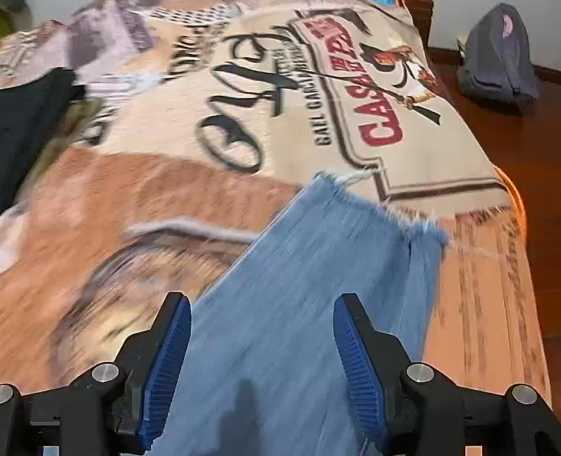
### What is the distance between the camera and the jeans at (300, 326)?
about 21.2cm

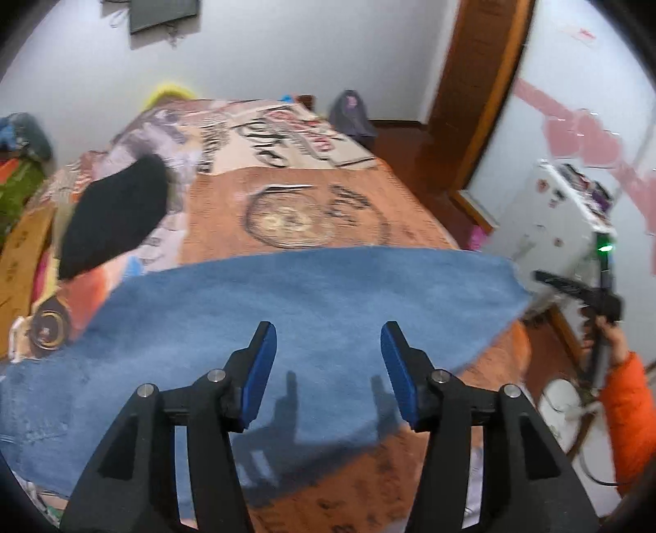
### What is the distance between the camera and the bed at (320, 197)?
about 41.3cm

